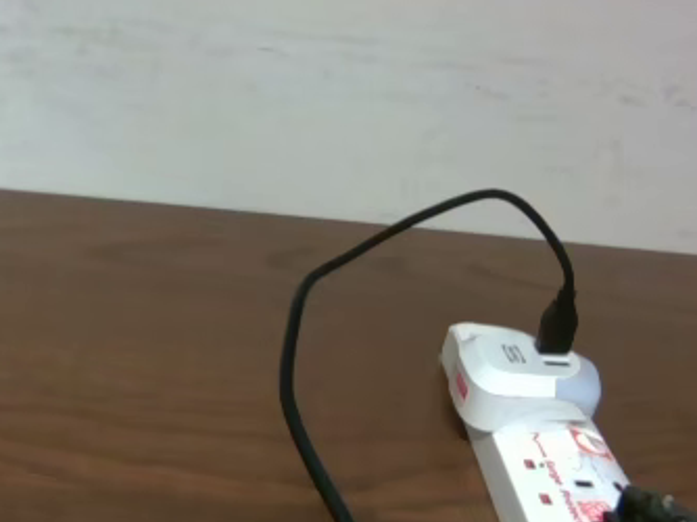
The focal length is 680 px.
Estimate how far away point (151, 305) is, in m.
0.461
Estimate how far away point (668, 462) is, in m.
0.367
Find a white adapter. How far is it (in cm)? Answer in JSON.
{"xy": [522, 391], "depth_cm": 32.9}
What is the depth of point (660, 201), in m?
0.582
